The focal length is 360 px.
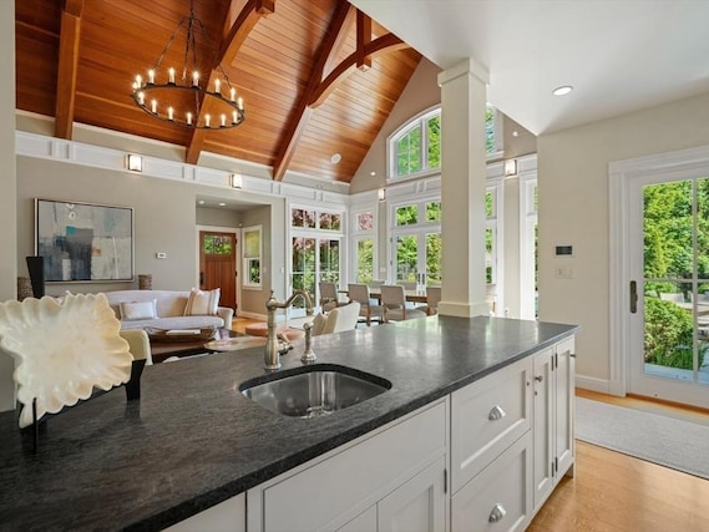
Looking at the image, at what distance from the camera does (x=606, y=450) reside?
2298mm

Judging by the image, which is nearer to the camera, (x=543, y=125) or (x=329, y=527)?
(x=329, y=527)

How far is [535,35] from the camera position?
6.49ft

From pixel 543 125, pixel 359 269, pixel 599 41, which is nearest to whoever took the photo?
pixel 599 41

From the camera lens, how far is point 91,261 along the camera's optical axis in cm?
546

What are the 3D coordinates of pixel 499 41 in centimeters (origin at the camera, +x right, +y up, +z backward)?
(84, 130, -206)

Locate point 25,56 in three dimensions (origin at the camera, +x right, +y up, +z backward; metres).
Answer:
(-4.17, 2.66, -4.61)

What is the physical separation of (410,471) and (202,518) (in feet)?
1.84

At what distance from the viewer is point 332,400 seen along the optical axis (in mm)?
1301

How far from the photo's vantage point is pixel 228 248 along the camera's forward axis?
8.68 metres

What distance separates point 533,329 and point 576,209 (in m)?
2.02

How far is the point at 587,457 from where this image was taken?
223 cm

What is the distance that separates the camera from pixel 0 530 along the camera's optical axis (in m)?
0.48

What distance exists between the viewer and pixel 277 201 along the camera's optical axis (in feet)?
25.0

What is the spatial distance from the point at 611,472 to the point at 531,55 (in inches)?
99.9

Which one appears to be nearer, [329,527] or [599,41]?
[329,527]

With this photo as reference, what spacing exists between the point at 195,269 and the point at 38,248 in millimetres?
2148

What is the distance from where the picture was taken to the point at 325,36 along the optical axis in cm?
591

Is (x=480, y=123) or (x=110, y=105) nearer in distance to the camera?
(x=480, y=123)

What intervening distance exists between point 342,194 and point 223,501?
27.4 feet

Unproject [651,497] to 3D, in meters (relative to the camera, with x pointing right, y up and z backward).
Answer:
(1.56, -1.22, -1.84)

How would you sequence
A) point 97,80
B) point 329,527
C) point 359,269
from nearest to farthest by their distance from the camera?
point 329,527 < point 97,80 < point 359,269

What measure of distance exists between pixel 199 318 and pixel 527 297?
16.1 ft
